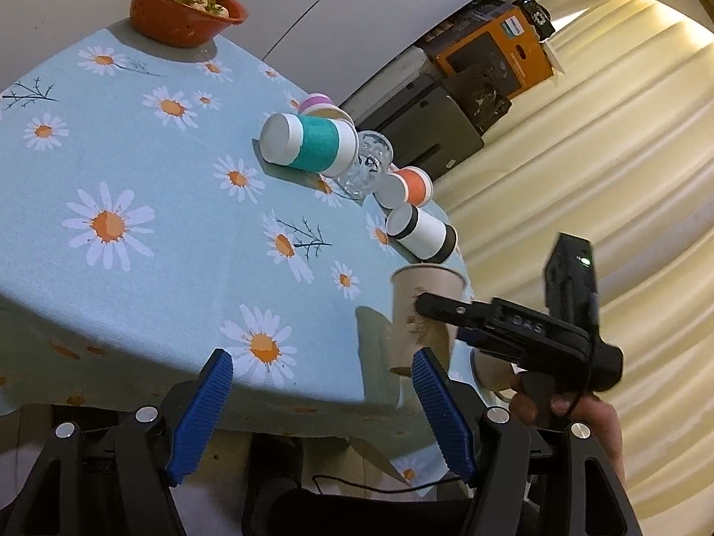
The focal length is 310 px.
> With two side-by-side cameras at this spot, which would have the smaller pixel offset between views: the teal-banded cup located at <308, 145> or the orange cup located at <406, 188>?
The orange cup
> When the teal-banded cup located at <308, 145> is pulled away from the black-and-white cup located at <423, 240>, which side of the teal-banded cup located at <308, 145> goes last, left or right?
Right
> Suppose the image is a map with north at the bottom. Is the pink cup located at <318, 105> north of the black-and-white cup located at <423, 240>?
No
